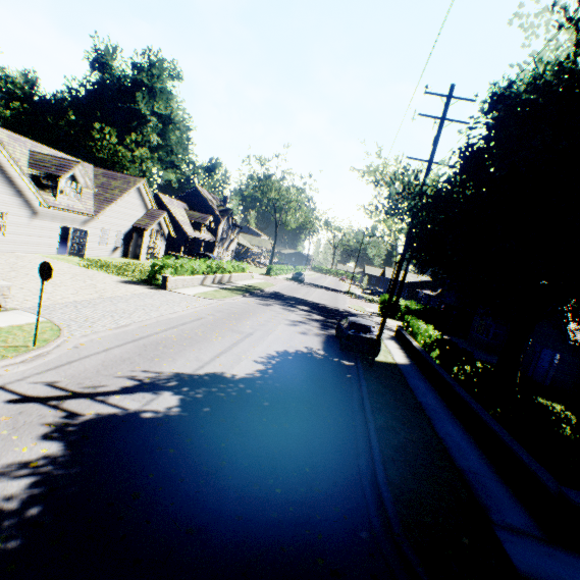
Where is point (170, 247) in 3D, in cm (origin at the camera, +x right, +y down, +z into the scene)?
(-1604, -567, 4418)

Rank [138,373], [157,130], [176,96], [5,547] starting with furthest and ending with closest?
[176,96] → [157,130] → [138,373] → [5,547]

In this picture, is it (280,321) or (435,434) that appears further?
(280,321)

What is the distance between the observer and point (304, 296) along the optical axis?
37.2 meters

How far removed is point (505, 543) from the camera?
5585mm

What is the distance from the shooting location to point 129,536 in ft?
13.6

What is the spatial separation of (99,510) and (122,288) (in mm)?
15914

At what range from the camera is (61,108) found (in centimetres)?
5759

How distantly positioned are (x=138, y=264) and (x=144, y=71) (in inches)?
2066

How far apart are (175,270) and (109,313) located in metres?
11.6

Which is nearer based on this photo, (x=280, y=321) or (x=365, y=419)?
(x=365, y=419)

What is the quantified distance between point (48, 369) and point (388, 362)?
1383cm

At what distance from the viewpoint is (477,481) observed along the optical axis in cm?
737

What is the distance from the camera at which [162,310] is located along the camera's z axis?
15737 millimetres

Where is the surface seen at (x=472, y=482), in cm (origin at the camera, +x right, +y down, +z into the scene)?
(417, 441, 728)

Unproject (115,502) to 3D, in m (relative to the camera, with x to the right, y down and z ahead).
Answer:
(-2.54, 3.10, 4.62)

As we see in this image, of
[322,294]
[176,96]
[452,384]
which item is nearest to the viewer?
[452,384]

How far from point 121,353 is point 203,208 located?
155 ft

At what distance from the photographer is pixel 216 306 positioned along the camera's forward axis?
19.9m

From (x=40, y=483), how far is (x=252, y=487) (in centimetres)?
320

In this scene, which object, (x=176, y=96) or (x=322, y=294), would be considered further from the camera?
(x=176, y=96)

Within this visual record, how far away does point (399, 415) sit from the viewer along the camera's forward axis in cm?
1002

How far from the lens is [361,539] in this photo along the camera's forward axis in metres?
5.02
